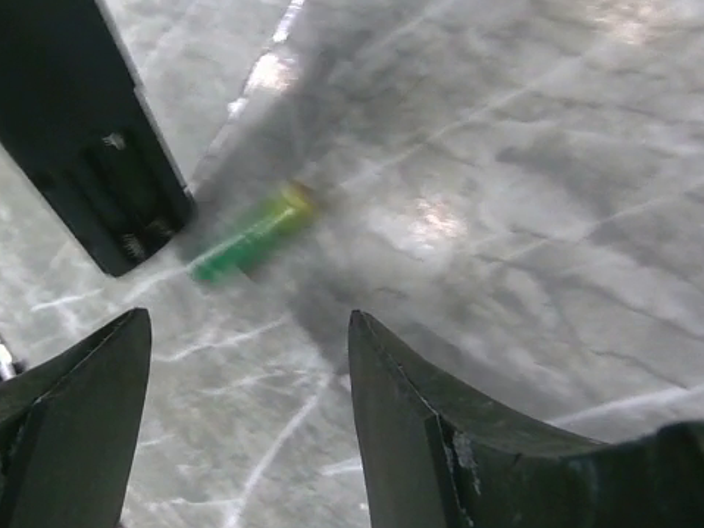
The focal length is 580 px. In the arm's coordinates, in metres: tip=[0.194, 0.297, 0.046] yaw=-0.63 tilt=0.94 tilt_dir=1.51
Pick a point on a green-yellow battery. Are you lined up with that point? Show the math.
Green-yellow battery: at (284, 212)
Spot straight below the gripper: (314, 303)
Gap right in the picture ≈ -0.010 m
Gap up in the picture ≈ 0.027 m
Picture right, in the arm's axes = (cos(yaw), sin(yaw)) = (cos(-0.63), sin(-0.63)) = (0.808, -0.589)
Picture up, in the arm's axes = (-sin(yaw), cos(yaw)) = (0.589, 0.808)
Move = gap right × picture right + gap up × picture up = -0.010 × (0.808, -0.589) + 0.027 × (0.589, 0.808) = (0.008, 0.028) m
New position = tip + move = (0.194, 0.297) + (0.008, 0.028) = (0.202, 0.325) m
Length of the move = √(0.008² + 0.028²) = 0.029 m
Lined up (within 0.02 m)? 0.029 ≥ 0.02, so no
